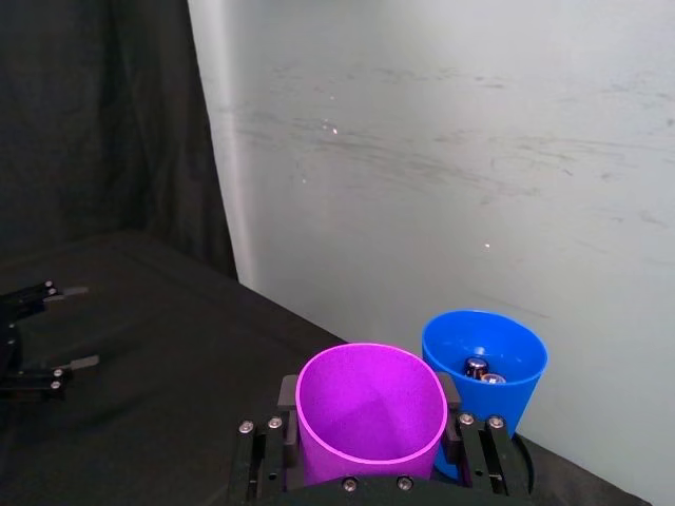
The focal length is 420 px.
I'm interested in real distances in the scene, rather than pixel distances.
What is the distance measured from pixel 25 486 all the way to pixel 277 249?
0.737 metres

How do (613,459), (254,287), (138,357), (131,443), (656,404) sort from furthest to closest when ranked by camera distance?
(254,287), (613,459), (656,404), (138,357), (131,443)

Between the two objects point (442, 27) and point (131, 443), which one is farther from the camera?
point (442, 27)

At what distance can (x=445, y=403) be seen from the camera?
0.142 m

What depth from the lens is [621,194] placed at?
1.706 ft

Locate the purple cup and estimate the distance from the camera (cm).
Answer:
[369, 405], 17.1 cm

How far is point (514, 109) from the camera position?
57.0cm

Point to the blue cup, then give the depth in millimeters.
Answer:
(496, 369), 240 millimeters

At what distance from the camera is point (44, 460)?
348 millimetres

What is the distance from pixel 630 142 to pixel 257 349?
20.09 inches

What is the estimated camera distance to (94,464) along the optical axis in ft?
1.131

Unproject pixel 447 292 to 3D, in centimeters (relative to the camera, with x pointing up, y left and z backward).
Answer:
(-7.0, -19.9, -74.4)

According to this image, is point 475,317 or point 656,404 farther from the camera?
point 656,404

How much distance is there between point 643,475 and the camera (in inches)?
24.63

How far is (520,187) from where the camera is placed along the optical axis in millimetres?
599

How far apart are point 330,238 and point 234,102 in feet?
1.277

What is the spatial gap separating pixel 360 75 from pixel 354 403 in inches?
25.76

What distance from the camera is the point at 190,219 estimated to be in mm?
973

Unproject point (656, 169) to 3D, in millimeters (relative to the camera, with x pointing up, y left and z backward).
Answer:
(101, -380, -489)
